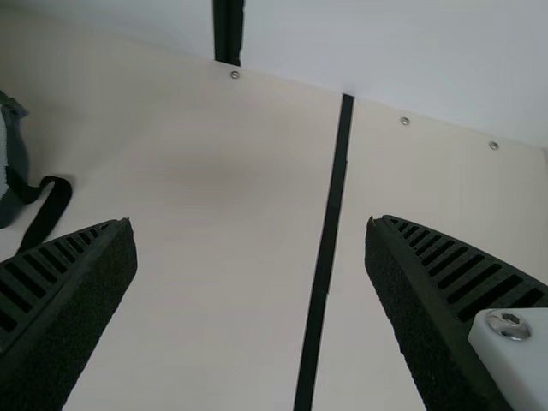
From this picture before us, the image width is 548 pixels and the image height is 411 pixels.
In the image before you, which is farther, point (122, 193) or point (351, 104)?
point (351, 104)

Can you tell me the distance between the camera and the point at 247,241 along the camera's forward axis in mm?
385

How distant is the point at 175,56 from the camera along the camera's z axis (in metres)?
0.482

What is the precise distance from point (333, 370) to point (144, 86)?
1.381 ft

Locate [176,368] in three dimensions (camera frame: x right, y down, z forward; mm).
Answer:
(-94, 158, 323)

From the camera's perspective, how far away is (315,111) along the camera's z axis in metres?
0.475

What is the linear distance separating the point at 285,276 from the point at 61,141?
0.313m

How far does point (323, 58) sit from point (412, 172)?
196mm

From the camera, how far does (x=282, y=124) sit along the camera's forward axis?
1.503 feet

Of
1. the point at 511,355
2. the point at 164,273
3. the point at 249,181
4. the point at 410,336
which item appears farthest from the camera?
the point at 249,181

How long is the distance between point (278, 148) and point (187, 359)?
26.8 cm

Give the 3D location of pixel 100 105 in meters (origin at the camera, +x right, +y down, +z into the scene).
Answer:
(-0.224, -0.128, 0.430)

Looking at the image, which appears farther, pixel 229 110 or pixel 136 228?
pixel 229 110

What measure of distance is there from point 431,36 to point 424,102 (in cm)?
10.5

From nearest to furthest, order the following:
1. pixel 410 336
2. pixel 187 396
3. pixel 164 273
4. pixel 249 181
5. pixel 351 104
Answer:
pixel 410 336 < pixel 187 396 < pixel 164 273 < pixel 249 181 < pixel 351 104

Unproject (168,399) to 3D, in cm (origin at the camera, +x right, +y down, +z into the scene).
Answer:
(-9.9, 18.2, 31.1)

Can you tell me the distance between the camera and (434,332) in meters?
0.068

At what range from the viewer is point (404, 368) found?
353 millimetres

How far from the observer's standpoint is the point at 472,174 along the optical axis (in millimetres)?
471

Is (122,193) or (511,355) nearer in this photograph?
(511,355)

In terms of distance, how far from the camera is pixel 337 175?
1.438ft

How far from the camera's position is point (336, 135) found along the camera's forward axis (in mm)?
464

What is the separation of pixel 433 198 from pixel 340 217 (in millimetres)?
137
